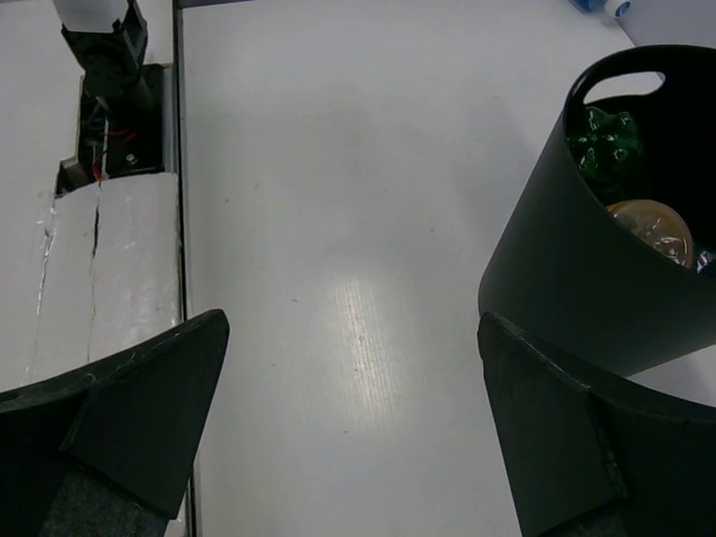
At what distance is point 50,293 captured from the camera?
1.541 ft

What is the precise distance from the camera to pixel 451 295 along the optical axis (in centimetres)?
48.1

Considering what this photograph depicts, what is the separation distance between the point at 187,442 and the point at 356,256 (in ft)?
1.274

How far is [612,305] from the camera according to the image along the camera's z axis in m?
0.277

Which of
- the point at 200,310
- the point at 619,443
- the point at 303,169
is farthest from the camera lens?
the point at 303,169

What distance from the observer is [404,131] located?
59.3 centimetres

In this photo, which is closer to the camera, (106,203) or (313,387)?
(313,387)

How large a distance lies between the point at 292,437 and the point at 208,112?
0.446 metres

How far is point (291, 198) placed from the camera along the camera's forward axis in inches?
21.18

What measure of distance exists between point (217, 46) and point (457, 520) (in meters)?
0.701

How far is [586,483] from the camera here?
0.075m

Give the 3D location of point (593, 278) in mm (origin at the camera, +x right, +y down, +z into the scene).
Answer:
(141, 8, 273)

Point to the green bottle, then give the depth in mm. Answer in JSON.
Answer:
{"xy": [604, 139], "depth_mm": 312}

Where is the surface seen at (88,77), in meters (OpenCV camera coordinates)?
(-0.317, -0.213, 0.493)

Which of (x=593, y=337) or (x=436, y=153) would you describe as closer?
(x=593, y=337)

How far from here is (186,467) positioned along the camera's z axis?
0.387 feet

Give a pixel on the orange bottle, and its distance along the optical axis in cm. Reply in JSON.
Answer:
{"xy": [649, 229], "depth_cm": 27.7}

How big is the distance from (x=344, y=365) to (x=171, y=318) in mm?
185

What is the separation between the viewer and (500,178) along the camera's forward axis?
0.560m
